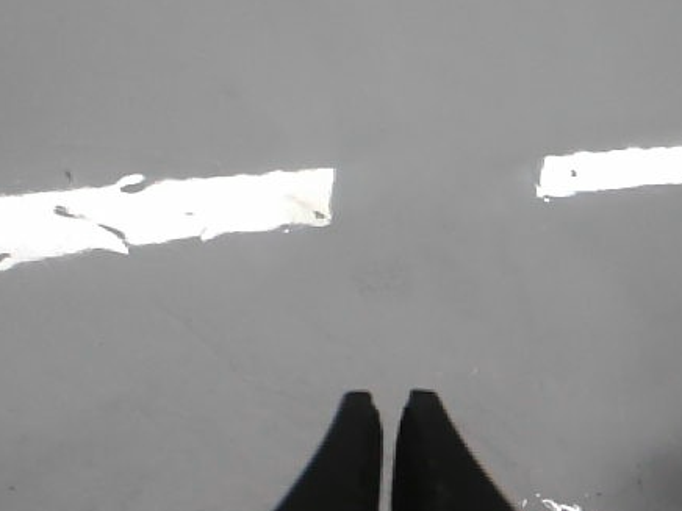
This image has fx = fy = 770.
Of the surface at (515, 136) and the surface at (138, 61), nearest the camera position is the surface at (138, 61).
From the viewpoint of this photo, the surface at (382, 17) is 33.4 cm away.
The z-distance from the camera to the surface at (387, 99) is 32.2 cm.
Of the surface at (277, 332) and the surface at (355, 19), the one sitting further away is the surface at (355, 19).
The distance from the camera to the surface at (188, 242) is 26.6 cm.
